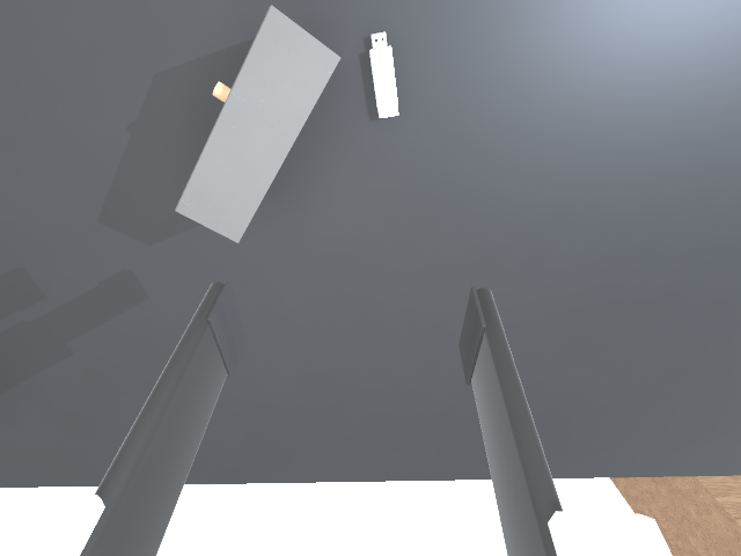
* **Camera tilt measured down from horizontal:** 62 deg
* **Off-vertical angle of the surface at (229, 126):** 90 deg
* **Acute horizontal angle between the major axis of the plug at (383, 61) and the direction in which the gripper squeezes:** 80 deg
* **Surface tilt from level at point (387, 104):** 1 deg
